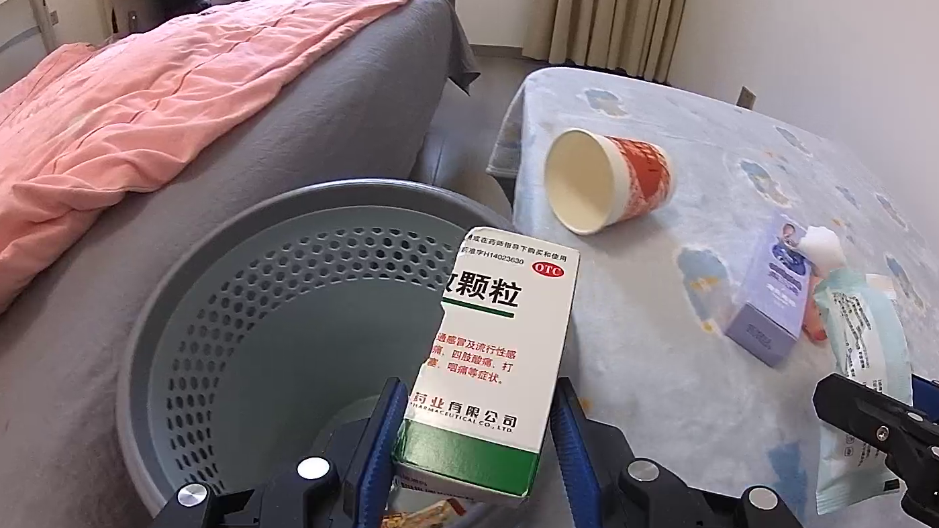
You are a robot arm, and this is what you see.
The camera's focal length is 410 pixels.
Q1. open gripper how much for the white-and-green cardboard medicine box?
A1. About 1.4 in

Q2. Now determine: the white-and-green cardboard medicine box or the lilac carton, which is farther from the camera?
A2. The lilac carton

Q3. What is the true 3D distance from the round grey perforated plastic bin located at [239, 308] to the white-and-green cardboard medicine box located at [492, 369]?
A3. About 10.2 in

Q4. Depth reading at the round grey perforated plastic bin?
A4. About 11.2 in

